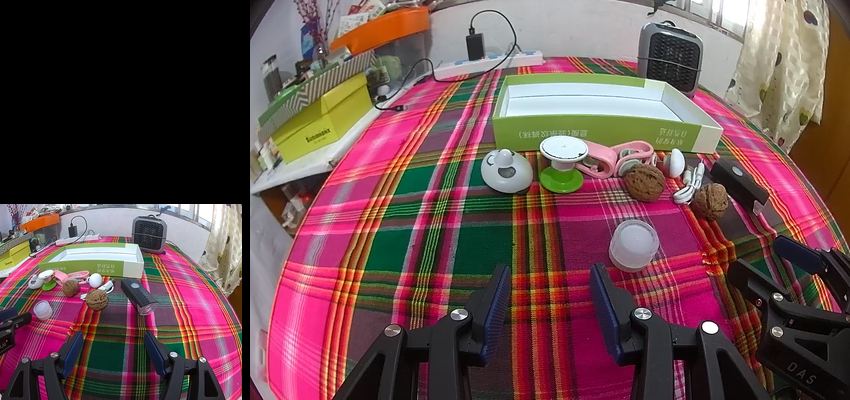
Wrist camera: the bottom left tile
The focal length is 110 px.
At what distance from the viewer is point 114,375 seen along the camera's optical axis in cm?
9.0

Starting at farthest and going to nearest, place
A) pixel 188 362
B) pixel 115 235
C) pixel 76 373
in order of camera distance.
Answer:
pixel 115 235
pixel 76 373
pixel 188 362

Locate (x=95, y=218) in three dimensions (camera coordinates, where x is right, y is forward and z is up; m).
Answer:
(-0.145, 0.521, 0.530)

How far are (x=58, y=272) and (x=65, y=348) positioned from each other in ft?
0.528

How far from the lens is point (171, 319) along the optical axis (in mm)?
144

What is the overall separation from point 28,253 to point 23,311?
50.8cm

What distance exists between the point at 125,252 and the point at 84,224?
499 mm

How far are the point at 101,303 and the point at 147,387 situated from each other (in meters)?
0.114

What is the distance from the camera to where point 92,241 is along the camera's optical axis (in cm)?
44.5

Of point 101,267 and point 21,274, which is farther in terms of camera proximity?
point 21,274

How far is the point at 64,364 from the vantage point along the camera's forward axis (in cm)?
6.1

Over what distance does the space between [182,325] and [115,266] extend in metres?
0.151

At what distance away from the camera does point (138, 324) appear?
13.6 centimetres

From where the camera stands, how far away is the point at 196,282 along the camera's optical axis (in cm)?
23.2

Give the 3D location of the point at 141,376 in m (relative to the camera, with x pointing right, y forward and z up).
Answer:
(0.022, 0.089, -0.075)

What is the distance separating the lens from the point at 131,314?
148mm

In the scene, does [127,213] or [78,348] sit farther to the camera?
[127,213]

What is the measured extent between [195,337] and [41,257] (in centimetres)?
53.6

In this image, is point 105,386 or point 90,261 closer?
point 105,386

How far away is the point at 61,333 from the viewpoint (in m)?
0.118

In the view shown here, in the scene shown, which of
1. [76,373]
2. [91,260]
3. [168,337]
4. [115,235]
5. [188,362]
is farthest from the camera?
[115,235]

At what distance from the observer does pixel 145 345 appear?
0.109m

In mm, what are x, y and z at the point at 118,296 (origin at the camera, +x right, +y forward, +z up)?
(-4, 174, 10)
